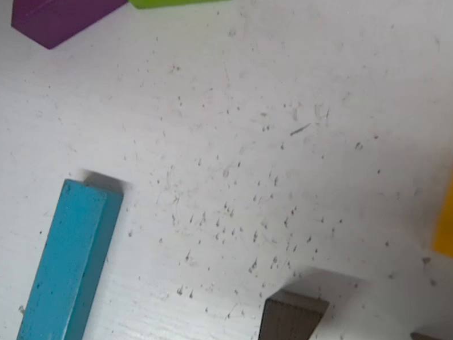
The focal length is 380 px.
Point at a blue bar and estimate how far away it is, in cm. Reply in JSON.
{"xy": [88, 207], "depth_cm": 20.8}
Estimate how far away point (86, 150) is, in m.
0.230
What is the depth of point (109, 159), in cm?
22.6
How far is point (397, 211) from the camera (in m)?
0.188
